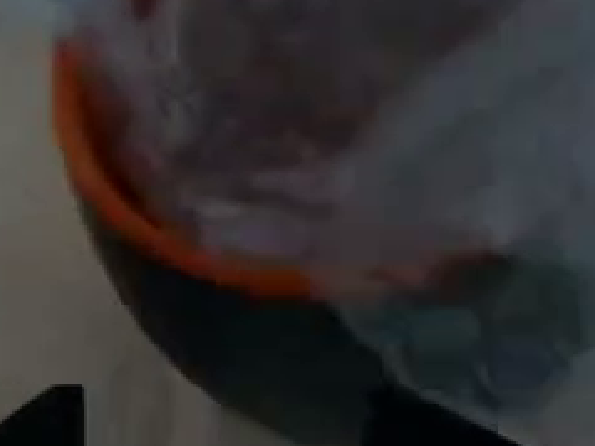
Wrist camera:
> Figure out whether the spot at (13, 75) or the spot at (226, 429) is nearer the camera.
The spot at (226, 429) is closer to the camera.
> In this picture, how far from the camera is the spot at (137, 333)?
Around 22.3 centimeters.
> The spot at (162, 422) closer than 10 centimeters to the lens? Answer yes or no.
No
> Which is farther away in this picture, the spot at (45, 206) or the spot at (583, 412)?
My answer is the spot at (45, 206).
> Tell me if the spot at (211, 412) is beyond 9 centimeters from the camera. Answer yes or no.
Yes
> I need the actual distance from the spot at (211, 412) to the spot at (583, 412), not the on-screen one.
Straight line: 8.9 centimeters.
